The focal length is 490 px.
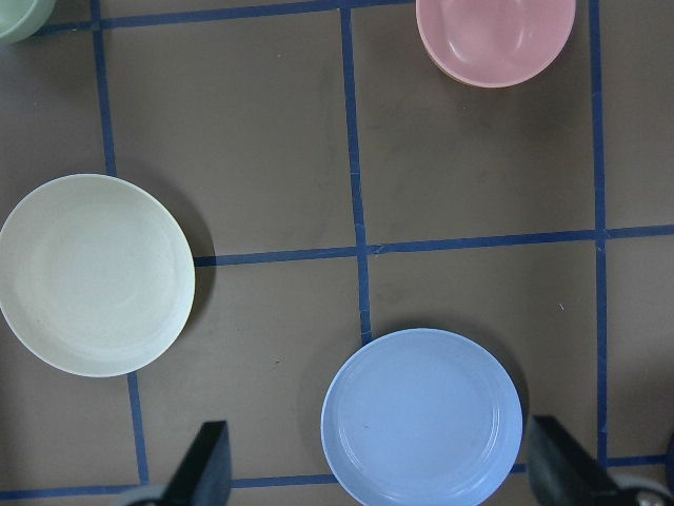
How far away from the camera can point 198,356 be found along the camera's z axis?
509mm

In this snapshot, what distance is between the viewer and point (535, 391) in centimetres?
50.8

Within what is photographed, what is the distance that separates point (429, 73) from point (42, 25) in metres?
0.386

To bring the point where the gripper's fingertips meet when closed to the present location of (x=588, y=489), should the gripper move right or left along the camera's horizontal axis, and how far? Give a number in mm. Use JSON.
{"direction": "right", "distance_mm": 46}

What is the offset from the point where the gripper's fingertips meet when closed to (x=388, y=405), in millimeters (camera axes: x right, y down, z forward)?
(36, 102, 349)

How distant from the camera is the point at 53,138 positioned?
0.491 meters

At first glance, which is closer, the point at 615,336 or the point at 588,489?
the point at 588,489

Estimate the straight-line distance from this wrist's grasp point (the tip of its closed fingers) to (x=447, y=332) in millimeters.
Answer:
339

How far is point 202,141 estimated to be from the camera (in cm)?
48.8

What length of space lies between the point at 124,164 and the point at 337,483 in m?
0.400

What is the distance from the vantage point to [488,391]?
50.2cm

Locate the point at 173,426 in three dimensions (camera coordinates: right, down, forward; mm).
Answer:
(-181, 188, 518)

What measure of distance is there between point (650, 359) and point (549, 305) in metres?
0.121

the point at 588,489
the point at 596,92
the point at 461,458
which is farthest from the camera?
the point at 461,458

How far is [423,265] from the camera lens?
1.629 feet

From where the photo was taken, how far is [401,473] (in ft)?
1.692

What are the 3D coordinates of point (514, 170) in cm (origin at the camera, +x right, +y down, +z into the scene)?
(17.0, -7.9, 48.5)

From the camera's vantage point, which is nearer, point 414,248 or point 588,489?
point 588,489

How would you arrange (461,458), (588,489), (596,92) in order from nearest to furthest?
(588,489), (596,92), (461,458)

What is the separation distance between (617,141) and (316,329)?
355 mm

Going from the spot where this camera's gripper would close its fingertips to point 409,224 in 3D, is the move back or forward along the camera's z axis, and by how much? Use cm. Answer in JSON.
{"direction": "forward", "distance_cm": 33.3}

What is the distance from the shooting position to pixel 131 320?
1.645 ft

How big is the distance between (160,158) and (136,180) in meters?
0.034

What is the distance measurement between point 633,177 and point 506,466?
31.7 cm

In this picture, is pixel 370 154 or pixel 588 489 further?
pixel 370 154

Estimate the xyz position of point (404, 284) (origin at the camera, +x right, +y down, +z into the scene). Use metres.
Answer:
(0.063, 0.035, 0.499)

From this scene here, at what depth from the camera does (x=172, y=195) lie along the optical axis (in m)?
0.493
